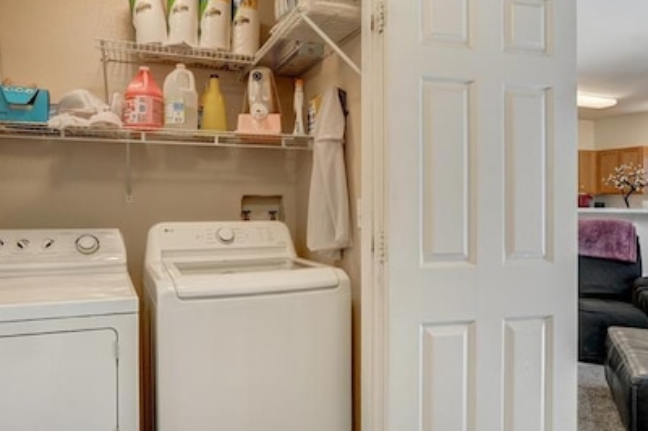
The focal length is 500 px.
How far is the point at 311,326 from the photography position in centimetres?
179

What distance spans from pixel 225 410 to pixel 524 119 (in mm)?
1402

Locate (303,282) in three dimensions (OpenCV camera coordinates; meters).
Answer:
(-0.07, 0.24, 1.78)

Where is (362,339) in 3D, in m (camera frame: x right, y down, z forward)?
(0.13, 0.43, 1.75)

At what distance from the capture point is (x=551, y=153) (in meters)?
1.71

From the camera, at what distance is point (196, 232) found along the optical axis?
216 centimetres

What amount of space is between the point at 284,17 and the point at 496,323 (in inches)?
56.5

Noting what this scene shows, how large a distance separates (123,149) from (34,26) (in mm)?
655

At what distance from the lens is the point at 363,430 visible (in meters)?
1.74

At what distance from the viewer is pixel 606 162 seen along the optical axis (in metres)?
7.55

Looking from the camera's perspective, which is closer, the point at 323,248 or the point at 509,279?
the point at 509,279

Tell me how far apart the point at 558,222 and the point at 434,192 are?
47 cm

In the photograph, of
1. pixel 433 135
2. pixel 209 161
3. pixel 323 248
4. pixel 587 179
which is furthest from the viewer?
pixel 587 179

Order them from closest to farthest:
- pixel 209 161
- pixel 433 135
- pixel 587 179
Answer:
pixel 433 135 < pixel 209 161 < pixel 587 179

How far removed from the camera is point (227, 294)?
166 centimetres

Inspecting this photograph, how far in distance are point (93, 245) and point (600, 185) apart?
7673mm

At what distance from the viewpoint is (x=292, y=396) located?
1.76 m

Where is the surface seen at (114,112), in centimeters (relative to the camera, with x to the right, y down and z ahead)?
(-90, -44, 208)

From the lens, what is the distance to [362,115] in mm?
1775

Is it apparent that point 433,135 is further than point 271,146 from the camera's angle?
No

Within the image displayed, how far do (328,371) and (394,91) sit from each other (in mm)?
1010

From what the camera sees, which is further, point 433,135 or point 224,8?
point 224,8

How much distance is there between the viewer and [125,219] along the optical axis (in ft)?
7.67
